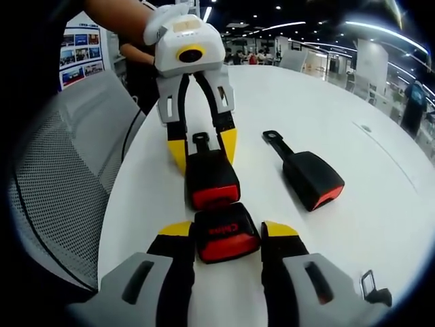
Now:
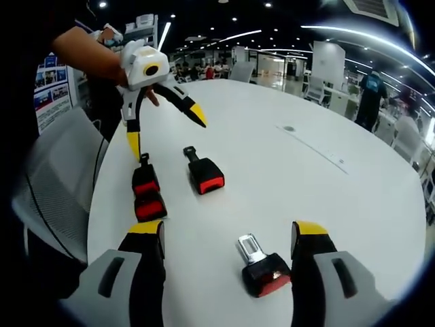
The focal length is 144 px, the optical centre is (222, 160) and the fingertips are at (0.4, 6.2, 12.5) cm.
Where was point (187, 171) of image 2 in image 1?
[279, 166]
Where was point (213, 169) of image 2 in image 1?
[332, 173]
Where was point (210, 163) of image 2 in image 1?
[320, 160]
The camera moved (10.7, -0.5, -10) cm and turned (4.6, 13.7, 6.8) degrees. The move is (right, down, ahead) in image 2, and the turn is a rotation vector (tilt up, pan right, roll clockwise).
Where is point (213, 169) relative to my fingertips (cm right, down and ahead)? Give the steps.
Same point in image 1: (332, 173)
Lens distortion: too large to triangulate
Depth by eye ≈ 25.1 cm
Right of the camera = (x - centre x) · depth / focal length = (213 - 222) · 25.1 / 144 = -1.6 cm
Down from the camera = (y - centre y) · depth / focal length = (169 - 160) · 25.1 / 144 = 1.6 cm
Offset = (right, down, depth) - fingertips = (-1.6, 1.6, 25.1) - (0.4, 6.2, 12.5) = (-2.0, -4.6, 12.6) cm
Would closing now pinch that exact spot? no
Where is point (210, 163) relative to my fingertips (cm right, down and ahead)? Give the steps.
Same point in image 1: (320, 160)
Lens distortion: too large to triangulate
Depth by eye ≈ 26.8 cm
Right of the camera ≈ -2.2 cm
Down from the camera ≈ 0.4 cm
Offset = (right, down, depth) - fingertips = (-2.2, 0.4, 26.8) - (0.4, 6.2, 12.5) = (-2.6, -5.8, 14.3) cm
Would closing now pinch that exact spot? no
